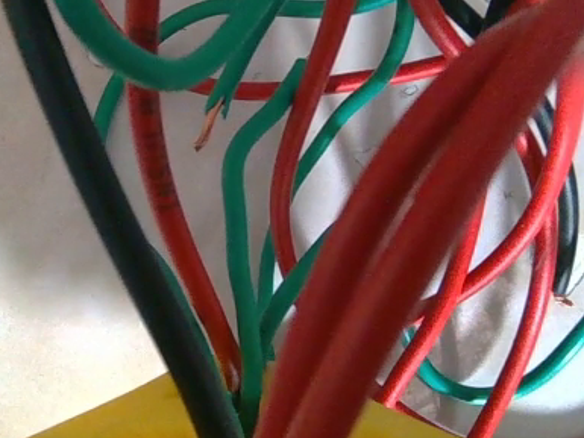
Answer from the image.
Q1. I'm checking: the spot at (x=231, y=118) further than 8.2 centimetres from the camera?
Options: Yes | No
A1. Yes

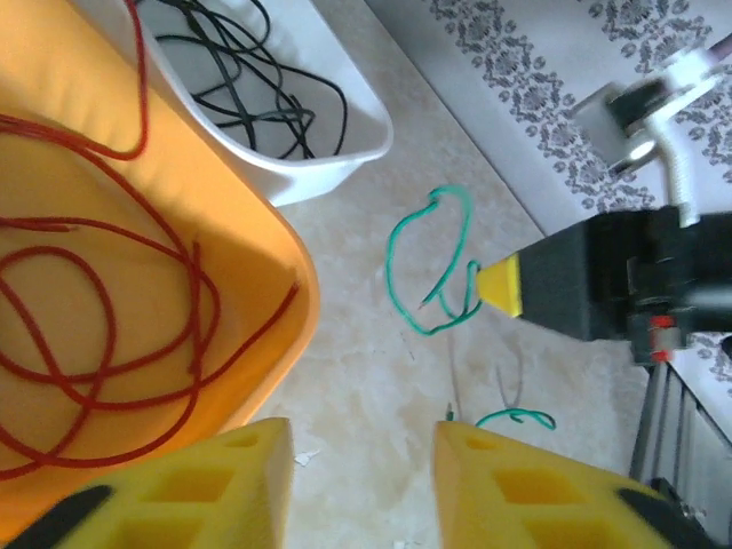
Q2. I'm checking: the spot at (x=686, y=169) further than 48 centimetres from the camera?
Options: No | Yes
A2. No

